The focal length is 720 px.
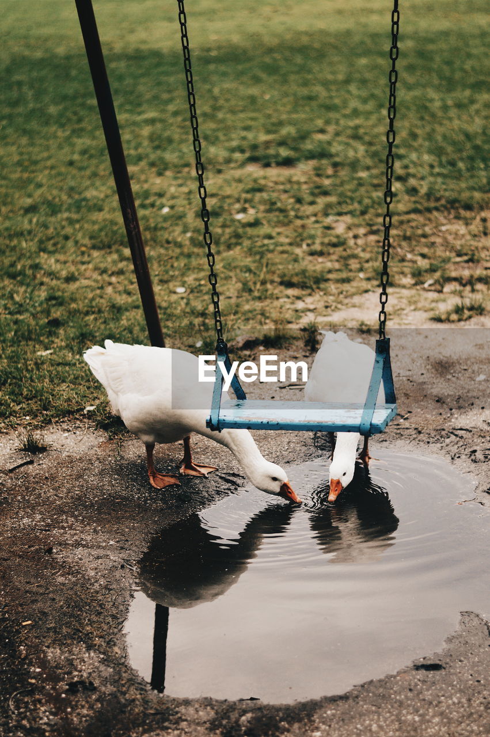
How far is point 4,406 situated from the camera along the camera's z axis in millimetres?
5613

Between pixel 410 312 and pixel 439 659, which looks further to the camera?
pixel 410 312

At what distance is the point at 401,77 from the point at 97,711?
41.0 feet

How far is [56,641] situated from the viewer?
11.5ft

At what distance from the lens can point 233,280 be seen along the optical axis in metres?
7.61

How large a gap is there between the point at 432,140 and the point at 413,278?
4.09m

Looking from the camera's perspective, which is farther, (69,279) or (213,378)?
(69,279)

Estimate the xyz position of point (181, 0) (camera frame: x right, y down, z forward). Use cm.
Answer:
(-35, -205, 401)

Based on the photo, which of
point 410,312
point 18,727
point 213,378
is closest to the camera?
point 18,727

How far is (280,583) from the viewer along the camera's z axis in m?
3.82

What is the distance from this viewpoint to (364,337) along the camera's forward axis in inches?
252

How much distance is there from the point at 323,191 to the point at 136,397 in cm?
590

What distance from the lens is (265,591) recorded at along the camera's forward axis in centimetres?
378

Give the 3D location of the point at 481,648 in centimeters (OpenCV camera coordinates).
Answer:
(111, 131, 336)

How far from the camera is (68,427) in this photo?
5.39m

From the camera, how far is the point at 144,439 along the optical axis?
4605 mm

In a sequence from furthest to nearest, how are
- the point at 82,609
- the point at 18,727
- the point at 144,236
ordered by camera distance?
the point at 144,236 → the point at 82,609 → the point at 18,727

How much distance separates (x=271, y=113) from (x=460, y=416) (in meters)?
8.21

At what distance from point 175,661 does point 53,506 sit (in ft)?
5.05

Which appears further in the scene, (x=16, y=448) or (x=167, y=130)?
(x=167, y=130)

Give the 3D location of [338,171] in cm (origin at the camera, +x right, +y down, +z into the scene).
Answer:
(130, -276, 1005)

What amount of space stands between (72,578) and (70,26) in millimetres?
17051

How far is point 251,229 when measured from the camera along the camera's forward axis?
8.73 metres
